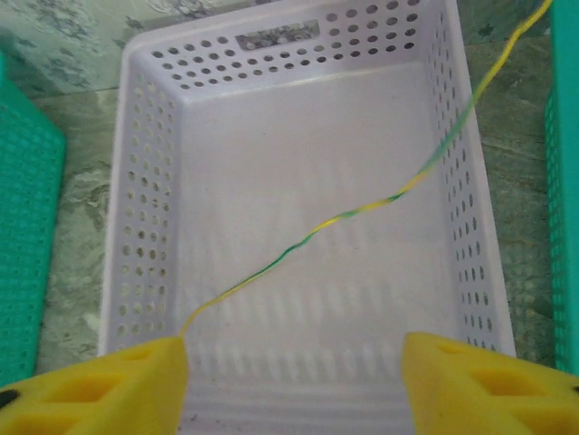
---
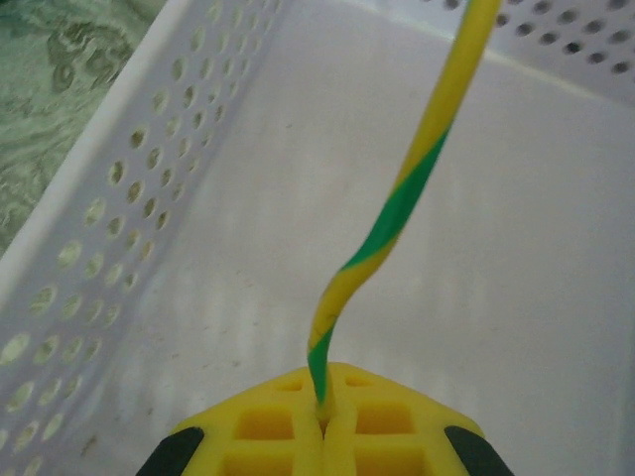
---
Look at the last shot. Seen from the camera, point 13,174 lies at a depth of 0.188 m.
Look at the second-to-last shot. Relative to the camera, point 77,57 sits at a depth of 0.343 m.
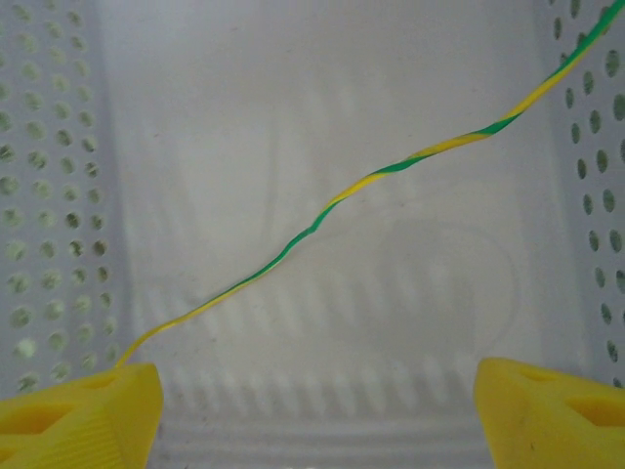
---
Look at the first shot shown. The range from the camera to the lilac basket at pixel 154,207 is 0.301 m.
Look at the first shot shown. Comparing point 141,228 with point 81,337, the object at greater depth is point 81,337.
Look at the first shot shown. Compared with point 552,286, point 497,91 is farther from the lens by 0.039 m.
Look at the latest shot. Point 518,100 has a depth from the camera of 0.174 m.
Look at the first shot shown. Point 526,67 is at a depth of 0.288 m.
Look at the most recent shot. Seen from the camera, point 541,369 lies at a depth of 0.083 m.
